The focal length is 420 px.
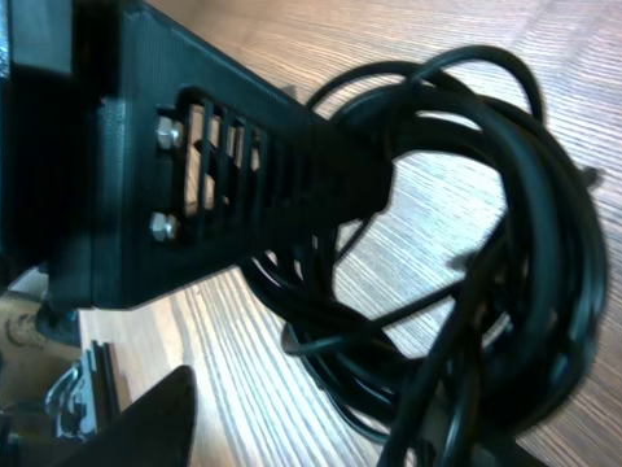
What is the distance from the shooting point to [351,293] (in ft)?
0.842

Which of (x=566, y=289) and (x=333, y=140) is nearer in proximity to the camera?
(x=566, y=289)

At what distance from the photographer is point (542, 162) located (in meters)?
0.088

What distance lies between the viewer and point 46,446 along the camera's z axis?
0.327 m

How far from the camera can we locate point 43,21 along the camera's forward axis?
0.064 m

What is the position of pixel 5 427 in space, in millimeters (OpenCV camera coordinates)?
(-230, 146, 311)

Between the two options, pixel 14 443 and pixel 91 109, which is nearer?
pixel 91 109

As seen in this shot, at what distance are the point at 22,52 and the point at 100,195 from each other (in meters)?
0.030

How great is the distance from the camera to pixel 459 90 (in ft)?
0.342

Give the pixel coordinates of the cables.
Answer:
(516, 273)

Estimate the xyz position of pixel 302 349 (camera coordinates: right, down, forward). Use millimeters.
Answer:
(-2, 32, 115)

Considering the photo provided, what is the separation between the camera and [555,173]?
8.8cm

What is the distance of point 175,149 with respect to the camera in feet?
0.299

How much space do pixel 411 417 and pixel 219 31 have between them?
2.061ft

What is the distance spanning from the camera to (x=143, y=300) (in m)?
0.095

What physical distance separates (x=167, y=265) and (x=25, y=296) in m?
2.485

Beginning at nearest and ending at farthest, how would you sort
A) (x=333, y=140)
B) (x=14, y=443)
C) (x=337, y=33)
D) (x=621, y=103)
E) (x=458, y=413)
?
(x=458, y=413), (x=333, y=140), (x=621, y=103), (x=14, y=443), (x=337, y=33)

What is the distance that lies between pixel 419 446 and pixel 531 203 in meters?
0.054
